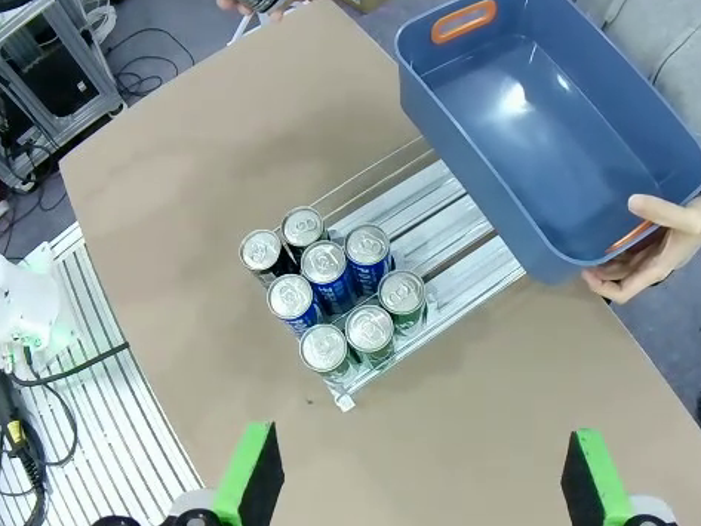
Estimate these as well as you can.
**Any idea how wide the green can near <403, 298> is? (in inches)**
approx. 2.0 in

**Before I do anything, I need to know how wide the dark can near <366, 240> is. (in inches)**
approx. 1.8 in

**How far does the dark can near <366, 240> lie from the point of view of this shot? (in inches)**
approx. 23.5 in

